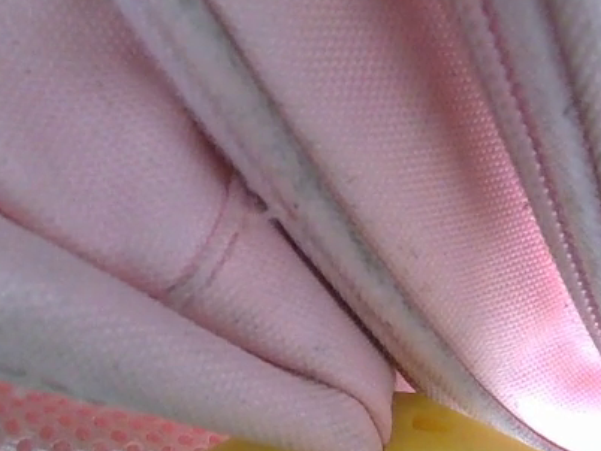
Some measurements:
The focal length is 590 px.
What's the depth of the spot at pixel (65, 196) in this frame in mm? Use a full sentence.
The camera sees the spot at pixel (65, 196) at a depth of 60 mm.
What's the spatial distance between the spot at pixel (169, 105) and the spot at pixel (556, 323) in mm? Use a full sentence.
Measured in 3D, the distance from the spot at pixel (169, 105) to the spot at pixel (556, 323) is 64 mm.
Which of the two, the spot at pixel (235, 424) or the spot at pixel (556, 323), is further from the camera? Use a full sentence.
For the spot at pixel (235, 424) versus the spot at pixel (556, 323), the deeper object is the spot at pixel (556, 323).
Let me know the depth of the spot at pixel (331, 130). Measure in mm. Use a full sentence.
In this image, the depth of the spot at pixel (331, 130) is roughly 62 mm.
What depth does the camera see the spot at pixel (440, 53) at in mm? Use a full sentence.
The depth of the spot at pixel (440, 53) is 61 mm.
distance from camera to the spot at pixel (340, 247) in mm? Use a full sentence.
From the viewpoint of this photo, the spot at pixel (340, 247) is 70 mm away.
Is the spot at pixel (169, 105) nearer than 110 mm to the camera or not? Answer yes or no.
Yes
